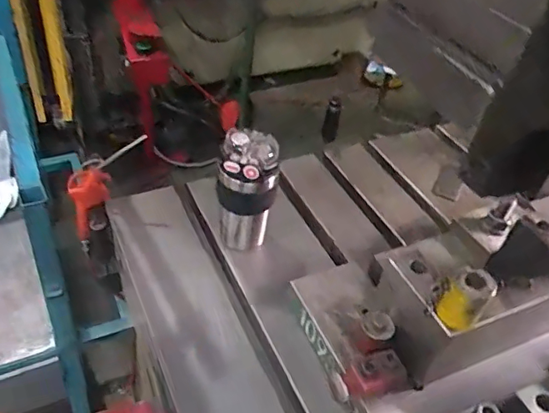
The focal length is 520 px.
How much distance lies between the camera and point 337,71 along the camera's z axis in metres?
2.590

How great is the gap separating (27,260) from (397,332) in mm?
848

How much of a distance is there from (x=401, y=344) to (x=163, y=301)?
12.04 inches

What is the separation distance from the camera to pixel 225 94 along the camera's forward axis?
7.980 feet

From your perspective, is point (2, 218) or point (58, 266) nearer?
point (58, 266)

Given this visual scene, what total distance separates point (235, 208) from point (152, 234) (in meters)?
0.142

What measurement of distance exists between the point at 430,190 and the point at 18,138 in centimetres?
93.5

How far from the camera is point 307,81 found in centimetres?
251.7

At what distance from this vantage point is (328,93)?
262.8 cm

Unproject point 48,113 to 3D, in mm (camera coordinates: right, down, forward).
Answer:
(-336, -137, 745)

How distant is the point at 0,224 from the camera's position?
115.9 centimetres

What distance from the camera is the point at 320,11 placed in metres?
2.220

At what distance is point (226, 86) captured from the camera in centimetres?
237.3

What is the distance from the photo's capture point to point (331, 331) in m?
0.644

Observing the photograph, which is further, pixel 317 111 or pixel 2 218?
pixel 317 111

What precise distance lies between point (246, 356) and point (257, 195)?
8.25 inches

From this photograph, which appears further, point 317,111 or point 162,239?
point 317,111

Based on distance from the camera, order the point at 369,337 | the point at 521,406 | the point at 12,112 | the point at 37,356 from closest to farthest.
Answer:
the point at 521,406
the point at 369,337
the point at 37,356
the point at 12,112

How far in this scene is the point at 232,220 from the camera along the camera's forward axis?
29.13 inches

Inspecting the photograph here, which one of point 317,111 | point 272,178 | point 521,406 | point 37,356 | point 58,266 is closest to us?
point 521,406

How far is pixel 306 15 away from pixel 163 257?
1.777 m

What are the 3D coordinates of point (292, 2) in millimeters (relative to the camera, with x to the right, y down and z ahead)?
(75, -832, 2079)

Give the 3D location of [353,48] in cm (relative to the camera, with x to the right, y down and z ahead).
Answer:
(38.7, -77.2, 252.4)
